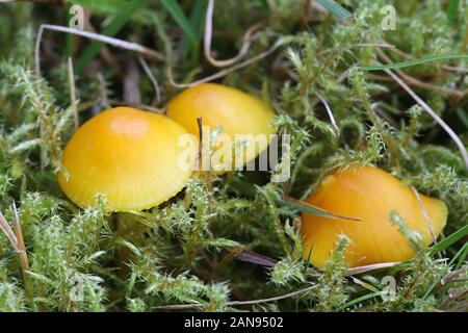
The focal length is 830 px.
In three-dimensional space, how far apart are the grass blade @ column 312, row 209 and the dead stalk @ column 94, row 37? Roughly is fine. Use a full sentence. The straight-line distance between the grass blade @ column 312, row 209 and the dead stalk @ column 94, row 37 is 3in.
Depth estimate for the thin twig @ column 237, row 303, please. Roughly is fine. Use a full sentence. Relative to the camera, the thin twig @ column 237, row 303 sits at a depth of 6in.
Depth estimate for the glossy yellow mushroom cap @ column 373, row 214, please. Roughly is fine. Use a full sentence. The camera is separated from the glossy yellow mushroom cap @ column 373, row 214 by 7in.
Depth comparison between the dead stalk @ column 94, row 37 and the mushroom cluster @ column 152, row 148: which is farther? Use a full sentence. Between the dead stalk @ column 94, row 37 and the mushroom cluster @ column 152, row 148, the more distant from the lens is the dead stalk.
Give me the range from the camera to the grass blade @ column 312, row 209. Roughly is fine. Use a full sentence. From the lens, the grass blade @ column 312, row 209 is about 7in away.
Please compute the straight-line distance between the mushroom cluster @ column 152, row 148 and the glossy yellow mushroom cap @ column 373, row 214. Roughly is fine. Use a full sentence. Going straight from the mushroom cluster @ column 152, row 148 to the glossy yellow mushroom cap @ column 373, row 214 covers 2in.
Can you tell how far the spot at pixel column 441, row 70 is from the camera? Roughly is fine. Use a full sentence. The distance between the lens and the spot at pixel column 441, row 70 is 8in.
